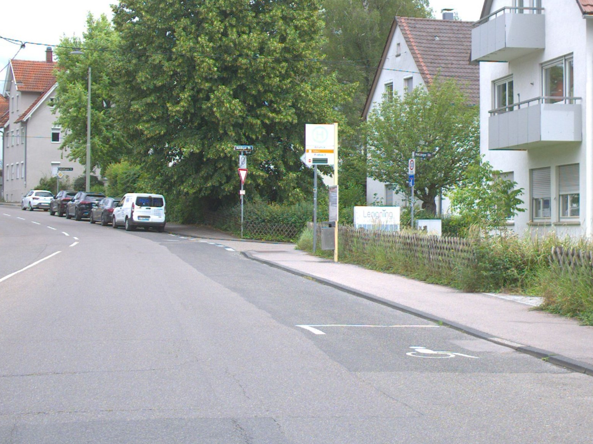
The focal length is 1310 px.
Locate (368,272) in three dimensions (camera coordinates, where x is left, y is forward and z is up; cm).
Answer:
(-158, 2888, -110)

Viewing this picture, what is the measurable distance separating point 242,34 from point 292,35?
8.65ft

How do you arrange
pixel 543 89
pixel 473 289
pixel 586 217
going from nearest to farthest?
pixel 473 289 → pixel 586 217 → pixel 543 89

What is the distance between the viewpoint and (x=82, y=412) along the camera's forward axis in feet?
31.5

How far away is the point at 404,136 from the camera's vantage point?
196ft

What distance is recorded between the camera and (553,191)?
36.8 metres

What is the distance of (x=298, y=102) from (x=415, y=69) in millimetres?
10996

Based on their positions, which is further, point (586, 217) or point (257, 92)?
point (257, 92)

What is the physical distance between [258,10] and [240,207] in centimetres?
927

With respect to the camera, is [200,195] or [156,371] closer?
[156,371]

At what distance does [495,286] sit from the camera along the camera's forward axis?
71.7 feet

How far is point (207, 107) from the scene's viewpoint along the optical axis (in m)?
62.1

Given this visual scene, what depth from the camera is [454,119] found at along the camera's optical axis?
195ft

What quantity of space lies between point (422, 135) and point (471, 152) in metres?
2.49

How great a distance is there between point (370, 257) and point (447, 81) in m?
30.4

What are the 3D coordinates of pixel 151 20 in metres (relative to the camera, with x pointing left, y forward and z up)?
(7.08, 63.78, 9.72)

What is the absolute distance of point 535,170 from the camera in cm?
3804

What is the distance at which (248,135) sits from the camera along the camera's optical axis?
199 ft

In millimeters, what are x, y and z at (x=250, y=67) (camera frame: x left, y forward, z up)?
(2116, 60379, 7070)

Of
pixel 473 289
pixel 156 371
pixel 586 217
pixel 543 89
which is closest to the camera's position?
pixel 156 371

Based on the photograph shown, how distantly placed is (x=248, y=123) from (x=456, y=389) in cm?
5016

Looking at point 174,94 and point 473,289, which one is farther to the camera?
point 174,94

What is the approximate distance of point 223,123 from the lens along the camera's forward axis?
61296 millimetres
